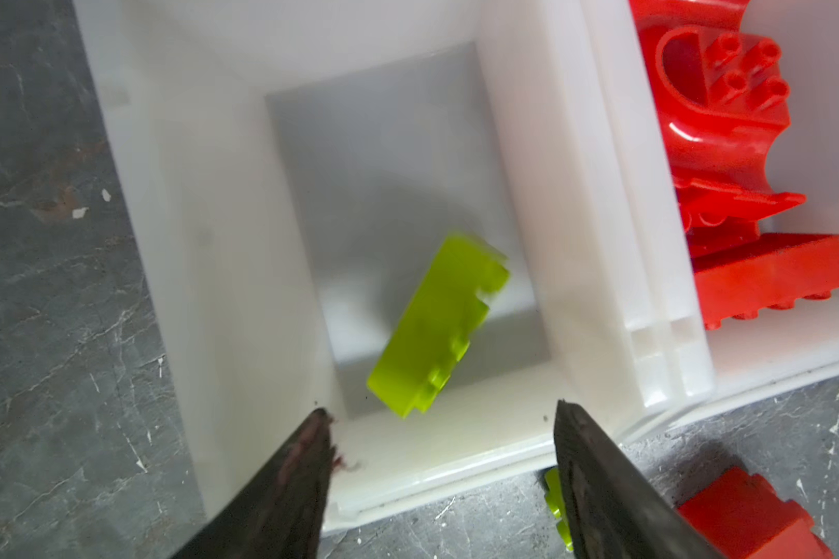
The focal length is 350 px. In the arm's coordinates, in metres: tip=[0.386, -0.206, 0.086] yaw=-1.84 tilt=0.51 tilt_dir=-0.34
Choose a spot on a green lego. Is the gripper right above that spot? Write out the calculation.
Green lego: at (445, 313)
Where the gripper would land: (443, 388)
Error right in the picture ≈ 0.001 m
Error up in the picture ≈ 0.025 m
Picture right, in the arm's axes = (cos(yaw), sin(yaw)) = (cos(-1.84), sin(-1.84)) = (-0.266, -0.964)
Picture up, in the arm's axes = (-sin(yaw), cos(yaw)) = (0.964, -0.266)
Move = error right × picture right + error up × picture up = 0.001 × (-0.266, -0.964) + 0.025 × (0.964, -0.266) = (0.024, -0.008) m
Target = tip + move = (0.386, -0.206) + (0.024, -0.008) = (0.410, -0.214) m
Distance to move = √(0.024² + (-0.008)²) = 0.025 m
Lined up (within 0.02 m)? 0.025 ≥ 0.02, so no
